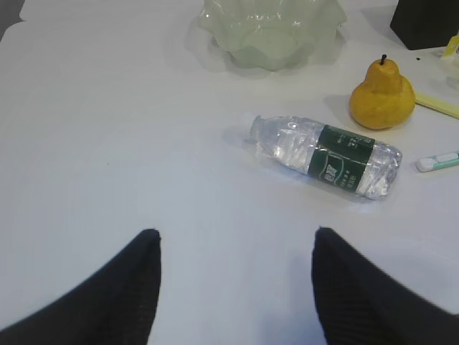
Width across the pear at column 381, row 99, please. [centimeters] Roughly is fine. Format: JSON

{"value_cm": 7}

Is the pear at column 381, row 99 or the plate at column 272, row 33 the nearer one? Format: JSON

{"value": "pear"}

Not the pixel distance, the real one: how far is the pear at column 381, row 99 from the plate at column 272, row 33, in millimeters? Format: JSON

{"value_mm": 251}

